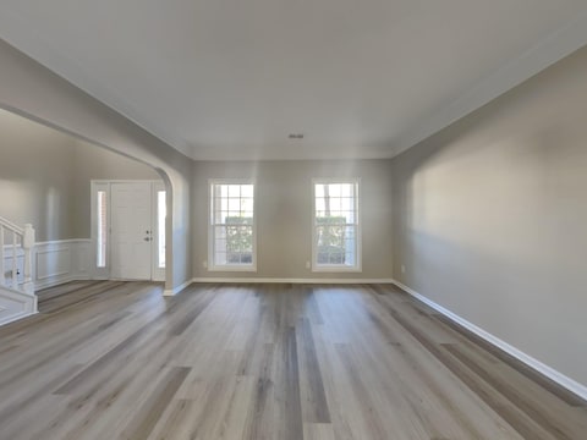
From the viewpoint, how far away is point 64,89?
8.62 ft

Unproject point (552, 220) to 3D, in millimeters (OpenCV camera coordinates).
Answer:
(1992, 5, 2474)

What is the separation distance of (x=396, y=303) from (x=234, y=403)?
3.18 meters

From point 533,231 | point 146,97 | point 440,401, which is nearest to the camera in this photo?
point 440,401

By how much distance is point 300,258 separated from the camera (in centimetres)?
614

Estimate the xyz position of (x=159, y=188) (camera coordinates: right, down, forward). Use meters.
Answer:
(-2.74, -0.64, 6.26)

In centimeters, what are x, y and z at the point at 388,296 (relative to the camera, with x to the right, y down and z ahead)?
(151, 123, 505)

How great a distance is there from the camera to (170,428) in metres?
1.82

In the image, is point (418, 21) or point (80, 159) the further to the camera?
point (80, 159)

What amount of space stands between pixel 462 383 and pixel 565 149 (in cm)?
190

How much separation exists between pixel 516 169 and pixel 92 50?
12.3 ft

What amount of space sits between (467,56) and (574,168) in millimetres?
1213

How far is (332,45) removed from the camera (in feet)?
8.03

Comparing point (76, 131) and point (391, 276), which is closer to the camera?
point (76, 131)

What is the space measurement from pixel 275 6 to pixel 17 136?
5.50 meters

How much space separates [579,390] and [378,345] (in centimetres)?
144

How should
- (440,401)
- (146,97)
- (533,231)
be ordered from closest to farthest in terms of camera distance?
(440,401) → (533,231) → (146,97)

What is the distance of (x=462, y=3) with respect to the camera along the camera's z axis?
201 cm

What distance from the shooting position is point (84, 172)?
625 centimetres

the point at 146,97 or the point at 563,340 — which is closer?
the point at 563,340

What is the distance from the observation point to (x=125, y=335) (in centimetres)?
325

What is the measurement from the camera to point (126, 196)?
20.6 ft

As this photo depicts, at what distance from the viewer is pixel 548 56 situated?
2461 millimetres
